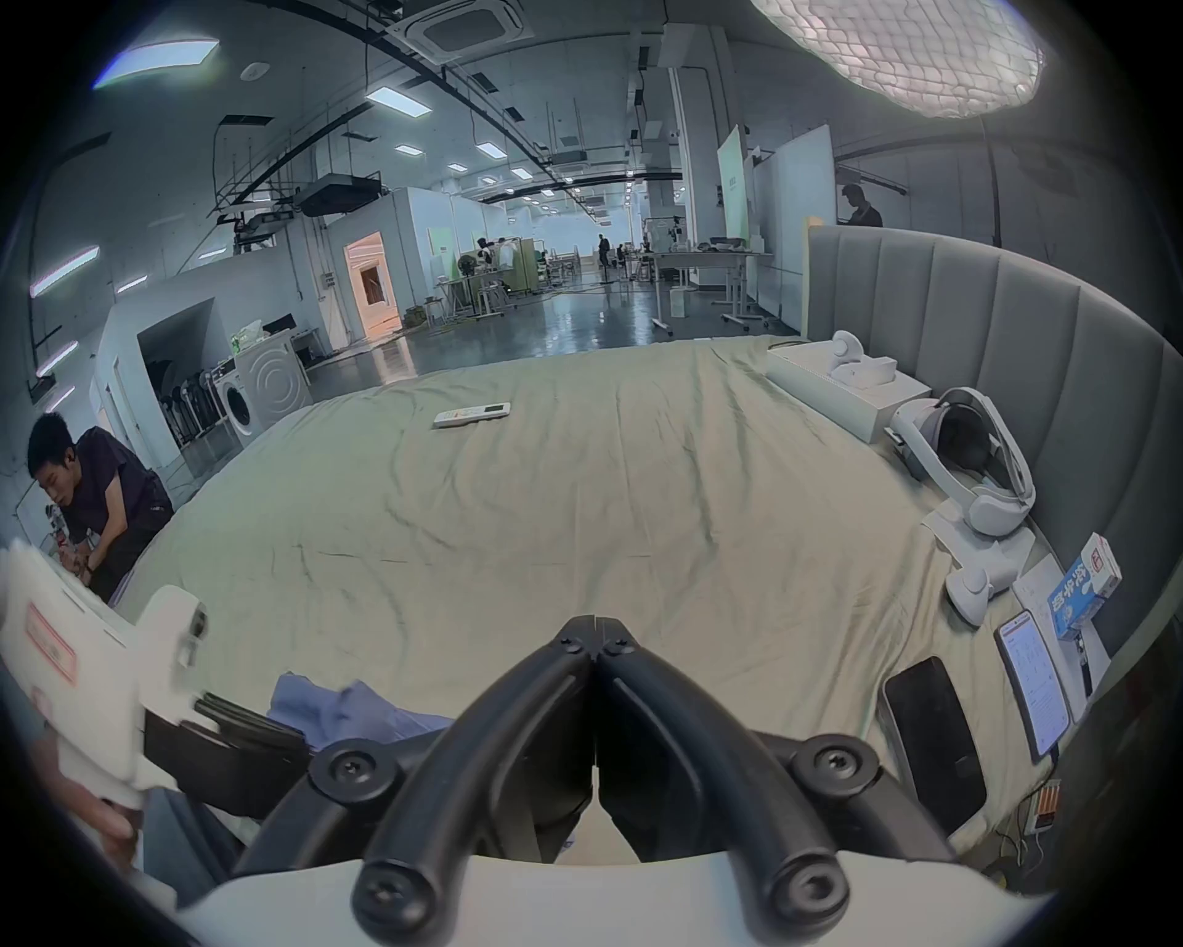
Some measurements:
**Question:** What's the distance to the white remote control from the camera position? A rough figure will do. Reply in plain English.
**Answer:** 663 mm, roughly.

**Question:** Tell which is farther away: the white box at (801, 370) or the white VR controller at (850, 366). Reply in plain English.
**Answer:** Probably the white box.

